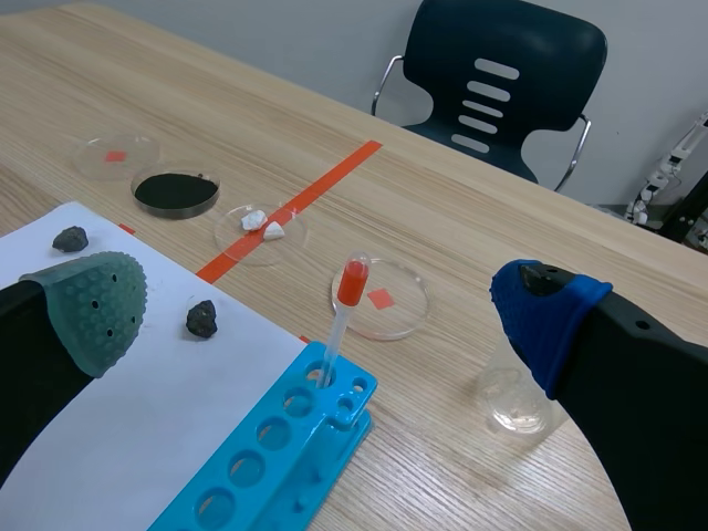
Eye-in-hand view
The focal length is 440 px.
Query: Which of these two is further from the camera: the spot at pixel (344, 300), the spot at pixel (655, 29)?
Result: the spot at pixel (655, 29)
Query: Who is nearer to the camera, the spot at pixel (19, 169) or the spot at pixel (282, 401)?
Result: the spot at pixel (282, 401)
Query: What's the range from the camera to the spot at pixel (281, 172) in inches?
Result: ~20.3 in
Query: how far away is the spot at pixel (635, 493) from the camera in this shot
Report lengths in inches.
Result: ~2.8 in
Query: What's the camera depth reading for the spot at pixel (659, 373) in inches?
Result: ~2.6 in
